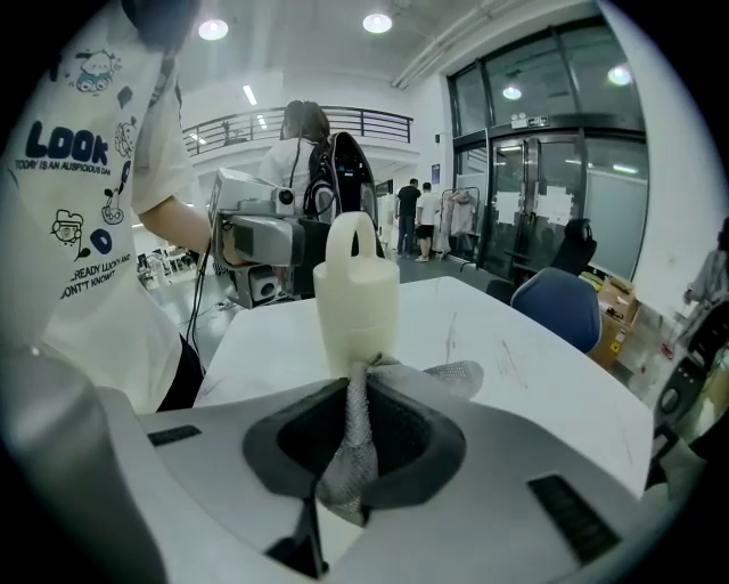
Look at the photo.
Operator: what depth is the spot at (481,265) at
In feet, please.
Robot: 10.3 ft
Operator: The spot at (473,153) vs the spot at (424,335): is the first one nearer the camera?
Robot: No
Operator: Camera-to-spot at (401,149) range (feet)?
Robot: 11.4 ft
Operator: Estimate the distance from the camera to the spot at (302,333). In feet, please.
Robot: 1.1 ft
